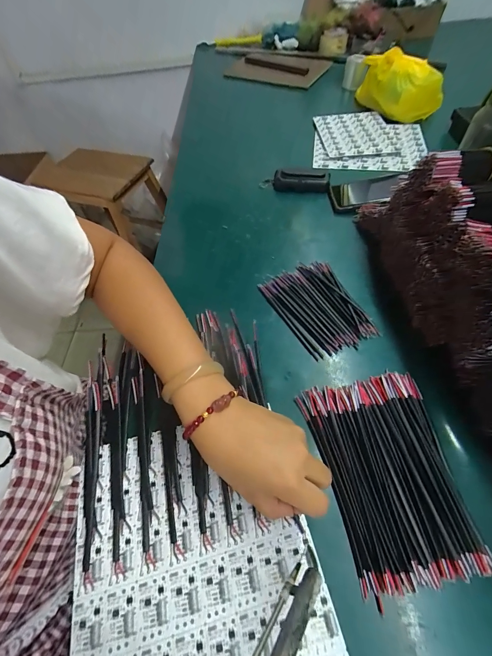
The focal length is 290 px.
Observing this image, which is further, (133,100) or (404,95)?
(133,100)

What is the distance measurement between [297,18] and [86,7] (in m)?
0.64

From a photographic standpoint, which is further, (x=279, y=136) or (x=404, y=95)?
(x=279, y=136)

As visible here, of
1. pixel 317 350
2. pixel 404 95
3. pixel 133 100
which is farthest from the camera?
pixel 133 100

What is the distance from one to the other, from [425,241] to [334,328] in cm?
14.7

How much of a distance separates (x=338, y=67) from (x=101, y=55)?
0.78 meters

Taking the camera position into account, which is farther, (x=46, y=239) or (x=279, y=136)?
(x=279, y=136)

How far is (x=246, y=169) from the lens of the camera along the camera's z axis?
1.27m

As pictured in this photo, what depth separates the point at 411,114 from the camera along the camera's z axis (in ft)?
2.17

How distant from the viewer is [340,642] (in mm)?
223

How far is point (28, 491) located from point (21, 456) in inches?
0.91

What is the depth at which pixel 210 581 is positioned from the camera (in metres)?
0.24

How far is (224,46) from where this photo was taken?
39.40 inches

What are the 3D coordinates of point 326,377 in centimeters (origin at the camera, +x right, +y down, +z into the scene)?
(9.7, 5.9, 35.0)

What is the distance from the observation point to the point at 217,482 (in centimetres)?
28.5

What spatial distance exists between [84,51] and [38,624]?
1469mm

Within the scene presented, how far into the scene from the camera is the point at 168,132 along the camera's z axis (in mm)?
1267

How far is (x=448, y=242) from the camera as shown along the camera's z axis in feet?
1.05

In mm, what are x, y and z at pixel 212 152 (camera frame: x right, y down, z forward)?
(-146, -770, 1275)

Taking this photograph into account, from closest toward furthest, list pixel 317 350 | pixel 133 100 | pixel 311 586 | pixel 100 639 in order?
pixel 311 586 < pixel 100 639 < pixel 317 350 < pixel 133 100

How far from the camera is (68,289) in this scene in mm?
260

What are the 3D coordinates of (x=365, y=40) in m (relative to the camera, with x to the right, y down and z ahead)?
(0.360, -0.868, 0.878)

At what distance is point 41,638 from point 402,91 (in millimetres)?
1023
